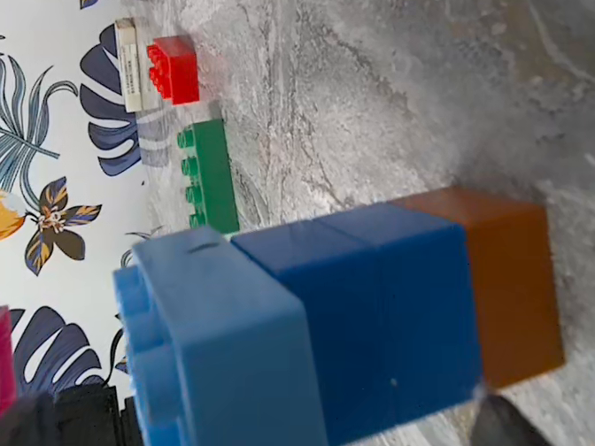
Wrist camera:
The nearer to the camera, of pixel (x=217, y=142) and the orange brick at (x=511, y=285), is the orange brick at (x=511, y=285).
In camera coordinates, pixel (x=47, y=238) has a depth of 0.802 metres.
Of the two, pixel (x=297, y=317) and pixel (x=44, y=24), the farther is pixel (x=44, y=24).
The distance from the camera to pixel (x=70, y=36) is 0.750 metres.
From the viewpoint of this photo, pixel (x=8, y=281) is 0.796 metres away.
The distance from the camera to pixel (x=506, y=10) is 0.121 metres.
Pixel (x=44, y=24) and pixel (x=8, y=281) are 0.321 metres apart.
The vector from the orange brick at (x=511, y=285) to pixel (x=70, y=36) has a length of 0.755 metres.
